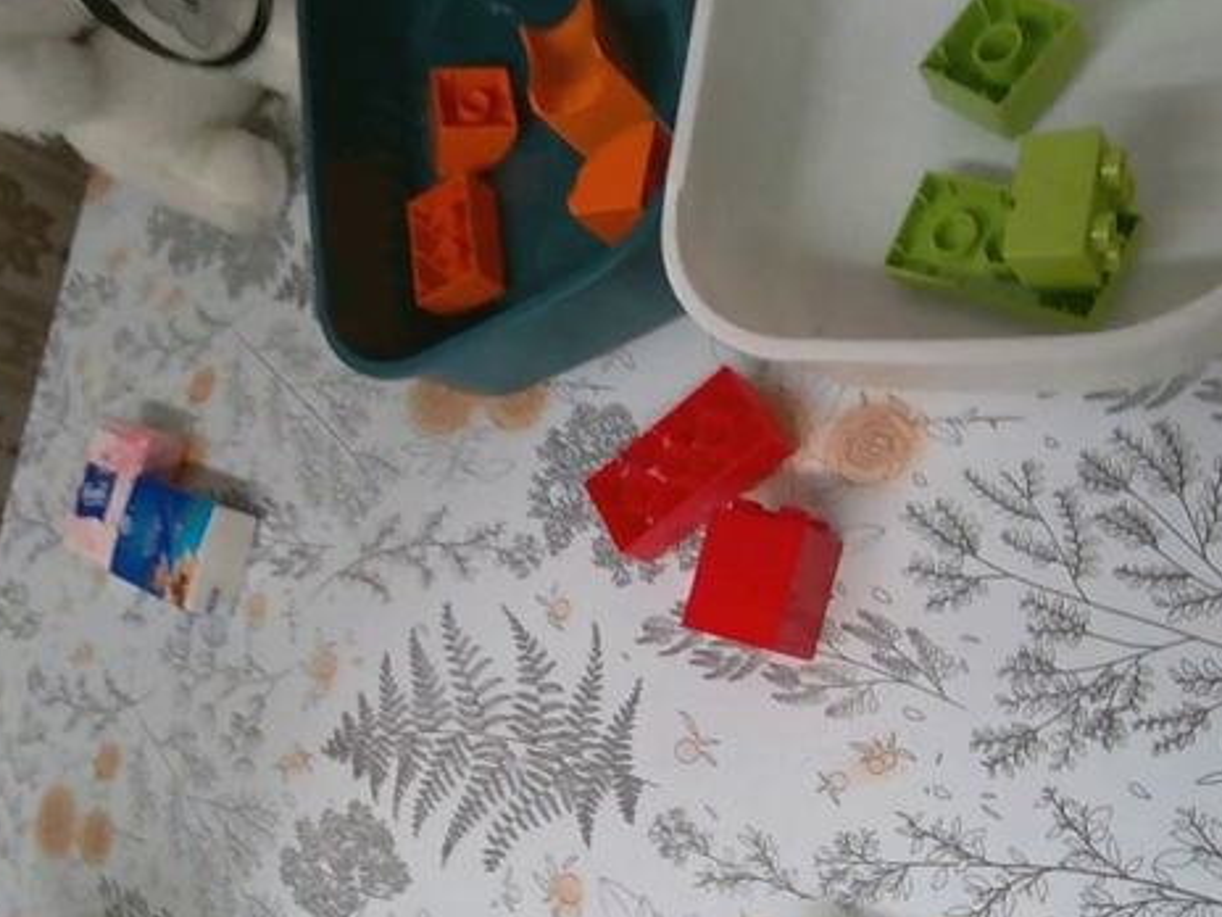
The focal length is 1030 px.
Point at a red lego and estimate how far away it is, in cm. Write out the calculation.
Location: (720, 441)
Opposite edges: (606, 526), (766, 406)
Span in the image = sqrt((766 - 606)**2 + (526 - 406)**2) = 200 px
True span ~ 6.7 cm
Depth = focal length * true span / span in the image = 1030 * 6.7 / 200 = 34.5 cm
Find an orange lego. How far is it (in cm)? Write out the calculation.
Location: (451, 217)
Opposite edges: (449, 181), (462, 310)
Span in the image = sqrt((462 - 449)**2 + (310 - 181)**2) = 130 px
True span ~ 5.4 cm
Depth = focal length * true span / span in the image = 1030 * 5.4 / 130 = 42.8 cm
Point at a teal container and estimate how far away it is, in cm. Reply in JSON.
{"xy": [385, 19], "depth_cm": 45.6}
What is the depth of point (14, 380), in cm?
70.3
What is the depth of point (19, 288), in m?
0.70
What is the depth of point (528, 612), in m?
0.39
